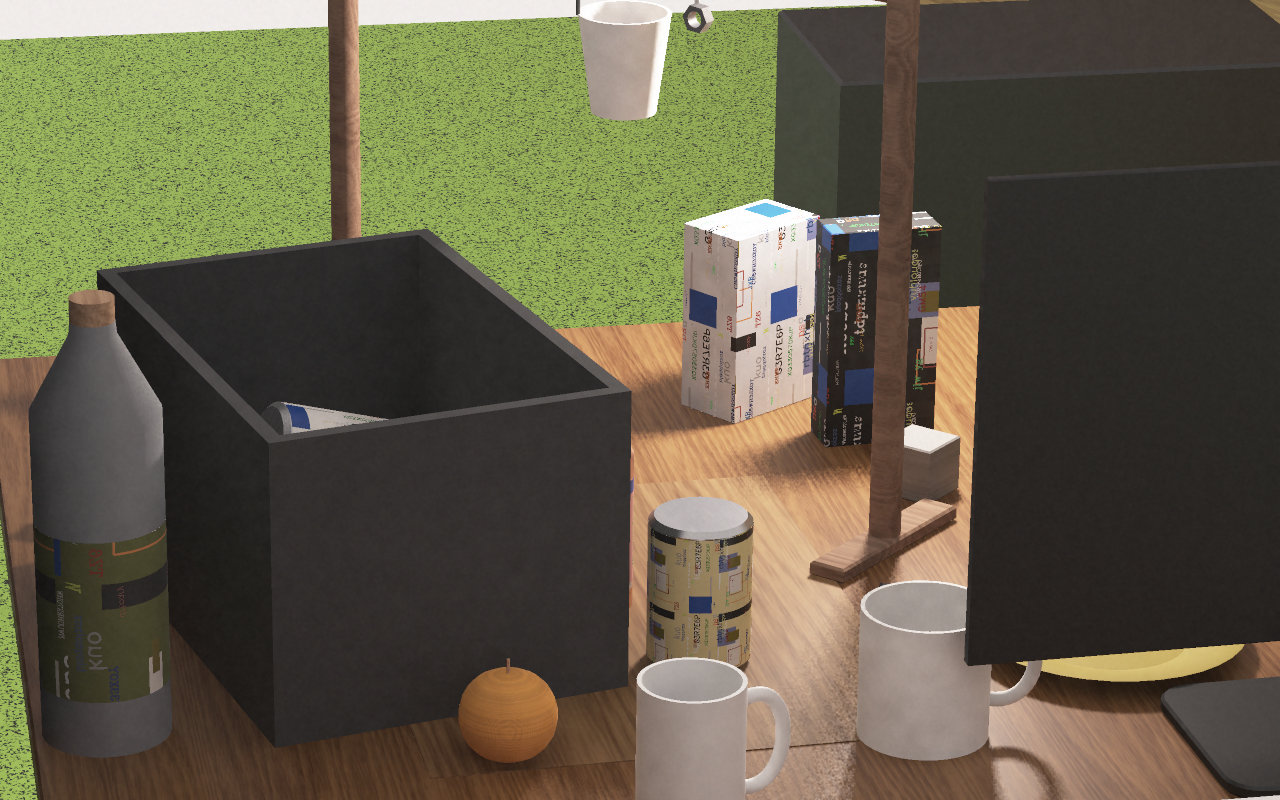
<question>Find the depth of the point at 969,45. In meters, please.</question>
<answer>About 4.64 m</answer>
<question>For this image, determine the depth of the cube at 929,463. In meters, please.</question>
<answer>About 3.20 m</answer>
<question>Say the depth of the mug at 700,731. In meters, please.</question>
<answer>About 2.62 m</answer>
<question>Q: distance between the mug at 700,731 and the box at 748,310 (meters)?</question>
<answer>About 0.79 m</answer>
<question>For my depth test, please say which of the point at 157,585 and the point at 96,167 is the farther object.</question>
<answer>The point at 96,167</answer>
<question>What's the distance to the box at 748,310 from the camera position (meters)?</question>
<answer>About 3.35 m</answer>
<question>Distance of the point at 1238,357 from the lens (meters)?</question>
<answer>About 2.71 m</answer>
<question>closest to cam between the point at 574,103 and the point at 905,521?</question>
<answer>The point at 905,521</answer>
